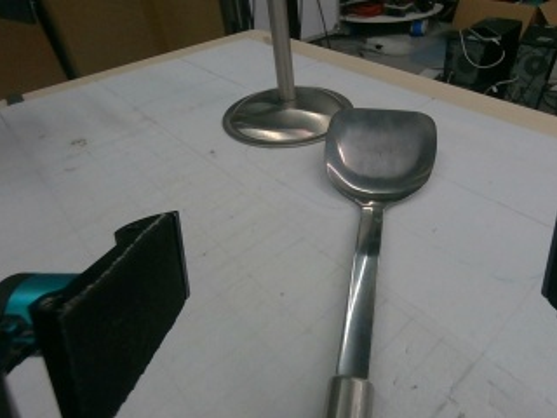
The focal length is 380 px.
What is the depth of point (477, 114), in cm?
41.0
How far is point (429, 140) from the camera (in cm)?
31.9
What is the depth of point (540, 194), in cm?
30.0
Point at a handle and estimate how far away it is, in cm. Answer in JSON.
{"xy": [350, 389], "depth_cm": 17.4}
